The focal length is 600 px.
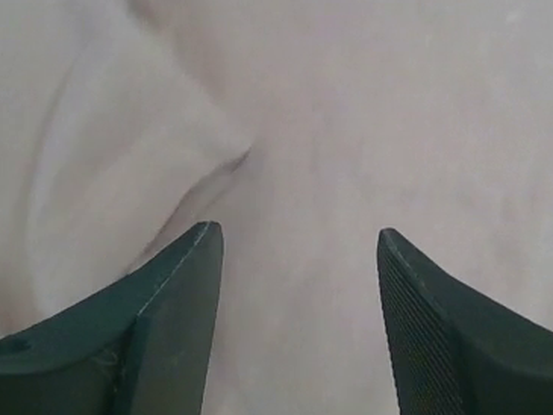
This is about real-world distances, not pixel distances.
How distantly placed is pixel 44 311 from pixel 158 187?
6.5 centimetres

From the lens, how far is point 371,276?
0.771 ft

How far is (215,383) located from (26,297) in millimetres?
80

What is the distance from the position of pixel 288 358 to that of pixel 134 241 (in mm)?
76

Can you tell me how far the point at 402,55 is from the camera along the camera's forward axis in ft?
0.719

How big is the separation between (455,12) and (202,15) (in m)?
0.095

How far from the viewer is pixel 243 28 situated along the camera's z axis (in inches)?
8.50

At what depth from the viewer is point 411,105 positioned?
223mm

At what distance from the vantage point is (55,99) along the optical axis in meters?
0.221

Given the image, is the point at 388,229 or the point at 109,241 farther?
the point at 109,241

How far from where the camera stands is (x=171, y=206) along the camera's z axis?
0.747 feet

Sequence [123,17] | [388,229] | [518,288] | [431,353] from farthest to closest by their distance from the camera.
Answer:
[518,288]
[123,17]
[388,229]
[431,353]

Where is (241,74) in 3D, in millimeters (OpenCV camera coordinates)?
(-13, -49, 219)

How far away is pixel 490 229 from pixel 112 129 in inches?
5.93

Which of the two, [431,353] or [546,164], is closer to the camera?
[431,353]

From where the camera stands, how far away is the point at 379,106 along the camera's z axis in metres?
0.222

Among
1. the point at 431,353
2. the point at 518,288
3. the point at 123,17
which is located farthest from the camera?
the point at 518,288

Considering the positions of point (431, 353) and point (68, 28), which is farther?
point (68, 28)

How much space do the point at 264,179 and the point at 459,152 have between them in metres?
0.076

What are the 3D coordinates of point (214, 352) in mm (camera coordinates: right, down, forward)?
(-24, 56, 238)

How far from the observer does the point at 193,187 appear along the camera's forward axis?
226mm

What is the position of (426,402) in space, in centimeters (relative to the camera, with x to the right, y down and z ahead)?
(2.2, 2.8, 8.8)

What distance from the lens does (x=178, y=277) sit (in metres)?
0.106
